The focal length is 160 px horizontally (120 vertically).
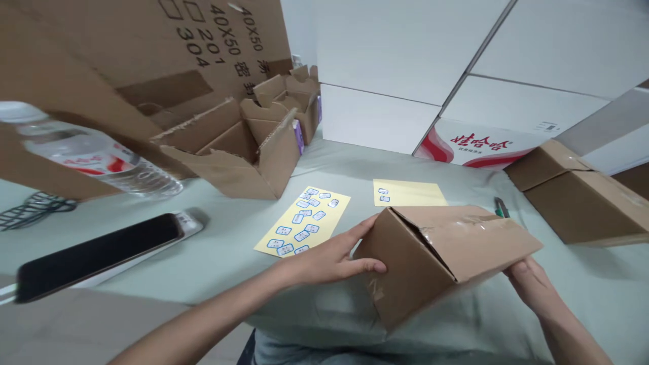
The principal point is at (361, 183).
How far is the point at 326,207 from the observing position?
0.383 meters

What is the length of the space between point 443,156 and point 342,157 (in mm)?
370

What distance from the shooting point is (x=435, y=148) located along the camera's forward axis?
56.4 cm

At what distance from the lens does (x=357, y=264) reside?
0.188 meters

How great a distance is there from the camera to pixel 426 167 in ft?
1.890

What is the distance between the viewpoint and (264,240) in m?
0.312

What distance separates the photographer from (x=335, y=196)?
16.15 inches

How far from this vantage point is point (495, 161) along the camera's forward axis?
1.889 ft

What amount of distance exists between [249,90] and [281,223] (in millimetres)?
489

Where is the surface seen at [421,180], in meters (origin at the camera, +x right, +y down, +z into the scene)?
(0.191, -0.011, 0.514)

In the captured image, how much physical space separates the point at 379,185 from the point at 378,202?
0.077 meters

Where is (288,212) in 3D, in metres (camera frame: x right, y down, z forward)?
(-0.166, 0.089, 0.364)

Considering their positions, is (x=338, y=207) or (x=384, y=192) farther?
(x=384, y=192)

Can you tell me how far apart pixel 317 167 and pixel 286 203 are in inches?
6.75

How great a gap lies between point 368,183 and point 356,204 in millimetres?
93

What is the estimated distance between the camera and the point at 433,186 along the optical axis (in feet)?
1.639

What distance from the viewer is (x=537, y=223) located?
438mm

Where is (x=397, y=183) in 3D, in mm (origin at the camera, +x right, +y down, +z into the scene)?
(106, 2, 482)

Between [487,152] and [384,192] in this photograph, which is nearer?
[384,192]

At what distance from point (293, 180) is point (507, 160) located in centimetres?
72.1
